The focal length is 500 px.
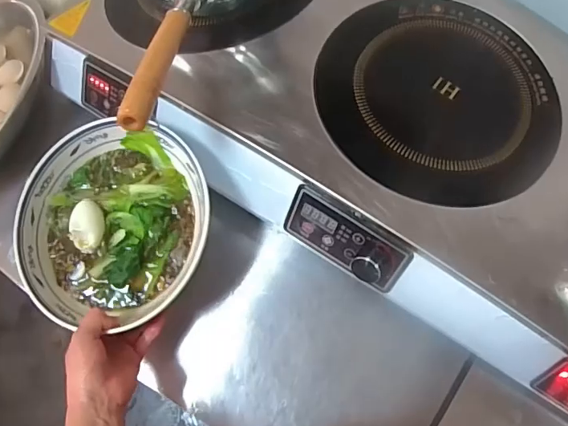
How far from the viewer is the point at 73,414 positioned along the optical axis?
1.345 ft

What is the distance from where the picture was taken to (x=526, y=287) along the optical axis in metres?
0.450

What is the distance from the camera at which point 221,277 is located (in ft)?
1.959

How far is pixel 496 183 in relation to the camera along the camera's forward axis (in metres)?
0.509

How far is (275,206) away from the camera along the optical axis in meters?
0.545

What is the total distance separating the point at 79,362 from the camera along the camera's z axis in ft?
1.424

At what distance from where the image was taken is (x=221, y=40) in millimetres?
578

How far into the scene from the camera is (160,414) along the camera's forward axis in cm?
126.4

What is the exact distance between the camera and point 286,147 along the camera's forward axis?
514mm
